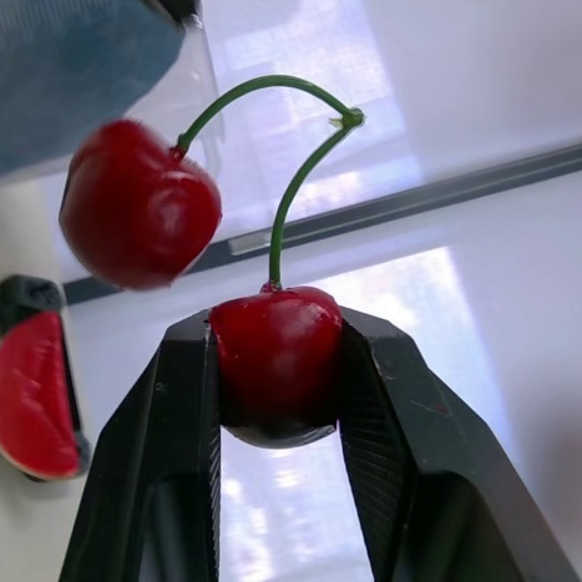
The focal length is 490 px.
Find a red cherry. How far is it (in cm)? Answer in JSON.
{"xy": [141, 213], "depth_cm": 8.9}
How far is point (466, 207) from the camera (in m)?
0.799
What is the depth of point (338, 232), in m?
0.792
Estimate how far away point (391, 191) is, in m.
0.799
